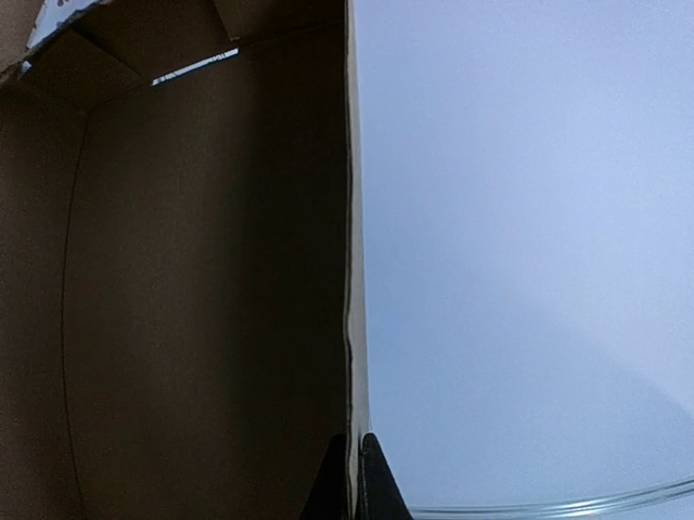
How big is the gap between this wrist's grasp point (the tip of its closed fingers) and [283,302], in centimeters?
6.9

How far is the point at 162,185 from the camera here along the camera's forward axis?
167mm

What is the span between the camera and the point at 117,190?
174 millimetres

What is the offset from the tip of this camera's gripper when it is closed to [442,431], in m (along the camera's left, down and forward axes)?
(-0.178, 0.278, 0.543)

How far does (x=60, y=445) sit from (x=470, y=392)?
62.0 cm

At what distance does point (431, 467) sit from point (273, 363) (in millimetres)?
661

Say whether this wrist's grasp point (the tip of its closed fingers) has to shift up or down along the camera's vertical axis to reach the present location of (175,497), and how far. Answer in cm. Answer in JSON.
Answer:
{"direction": "down", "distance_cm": 6.8}

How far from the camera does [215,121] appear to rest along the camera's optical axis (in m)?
0.165

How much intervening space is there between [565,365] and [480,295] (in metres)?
0.206

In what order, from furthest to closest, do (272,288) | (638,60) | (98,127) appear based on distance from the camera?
1. (638,60)
2. (98,127)
3. (272,288)

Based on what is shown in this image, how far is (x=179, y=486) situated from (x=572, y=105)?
70.5 centimetres

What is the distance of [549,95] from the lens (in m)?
0.531

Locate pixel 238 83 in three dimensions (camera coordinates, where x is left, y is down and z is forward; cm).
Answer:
(5.5, -8.7, 16.5)

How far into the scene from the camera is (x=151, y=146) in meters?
0.173

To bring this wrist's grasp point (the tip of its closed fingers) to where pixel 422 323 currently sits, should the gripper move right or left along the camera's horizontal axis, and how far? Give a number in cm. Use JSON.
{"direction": "right", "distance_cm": 12.8}

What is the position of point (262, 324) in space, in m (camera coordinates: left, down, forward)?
(0.035, 0.027, 0.147)

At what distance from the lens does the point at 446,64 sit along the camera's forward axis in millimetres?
584

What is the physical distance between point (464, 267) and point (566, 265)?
0.179 meters

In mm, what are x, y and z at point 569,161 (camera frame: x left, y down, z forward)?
(-371, -161, 531)

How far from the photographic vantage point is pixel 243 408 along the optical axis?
143mm

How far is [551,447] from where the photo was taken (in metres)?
0.567

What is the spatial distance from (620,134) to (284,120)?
0.618 metres

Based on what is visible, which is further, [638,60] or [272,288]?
[638,60]

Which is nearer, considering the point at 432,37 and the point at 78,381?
the point at 78,381

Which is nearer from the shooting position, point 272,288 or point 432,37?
point 272,288

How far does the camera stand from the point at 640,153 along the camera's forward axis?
1.585ft

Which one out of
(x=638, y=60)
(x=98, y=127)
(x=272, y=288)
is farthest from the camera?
(x=638, y=60)
